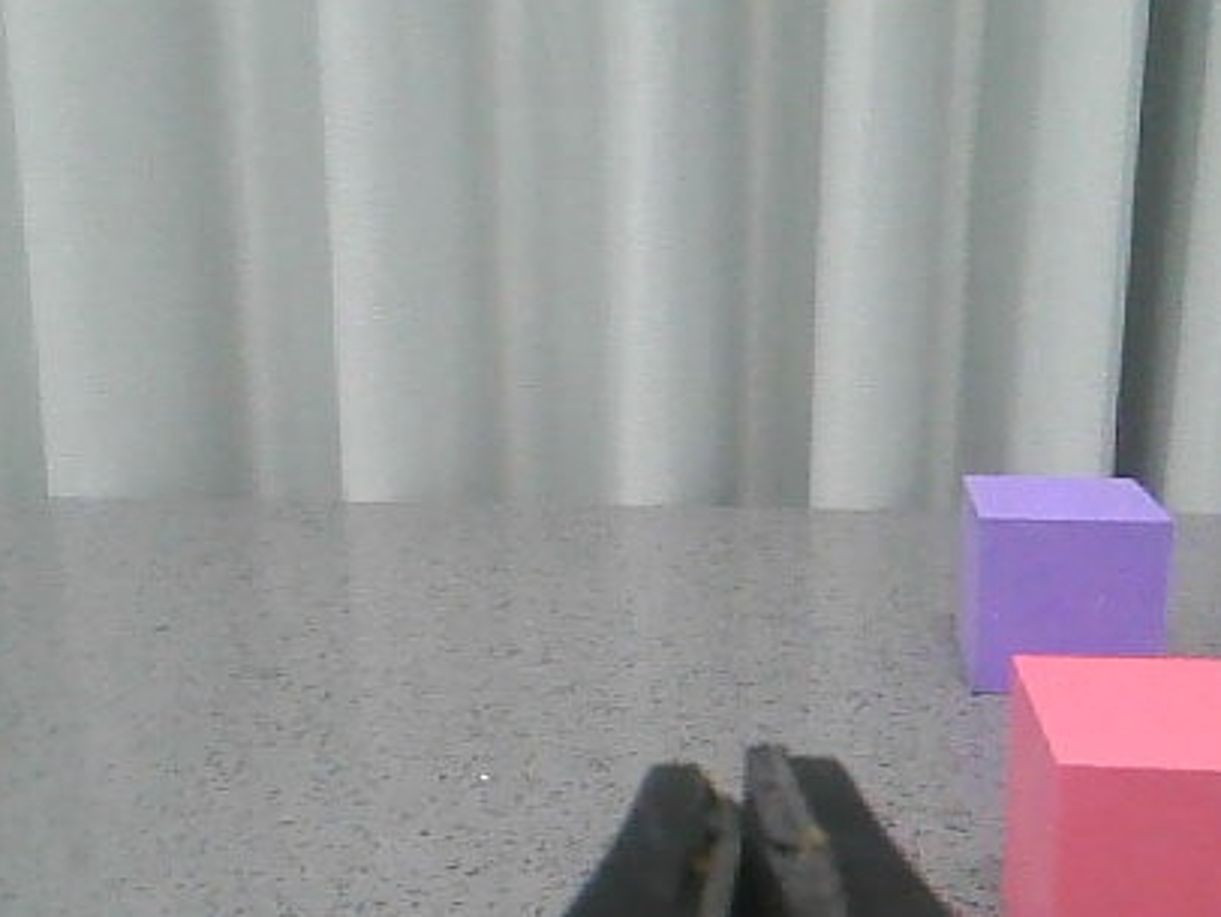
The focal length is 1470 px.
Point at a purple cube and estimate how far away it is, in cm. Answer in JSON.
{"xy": [1066, 581], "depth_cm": 46.9}
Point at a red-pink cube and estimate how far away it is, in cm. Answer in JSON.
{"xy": [1183, 843], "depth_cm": 28.2}
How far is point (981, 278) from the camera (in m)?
0.708
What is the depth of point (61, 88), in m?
0.671
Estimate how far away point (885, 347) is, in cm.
70.0
